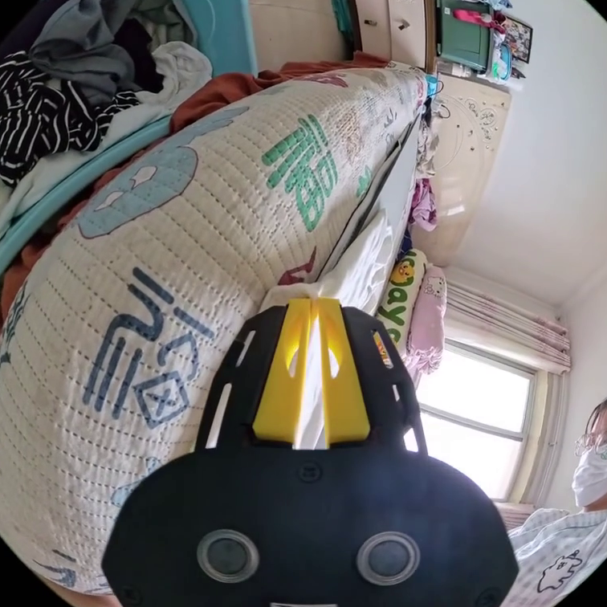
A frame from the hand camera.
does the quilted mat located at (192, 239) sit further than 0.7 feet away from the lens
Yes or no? No
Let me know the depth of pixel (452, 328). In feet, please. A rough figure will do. ~8 feet
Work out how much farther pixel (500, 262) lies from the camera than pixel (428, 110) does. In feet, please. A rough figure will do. ~4 feet
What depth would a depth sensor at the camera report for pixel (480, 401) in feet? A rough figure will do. ~7 feet
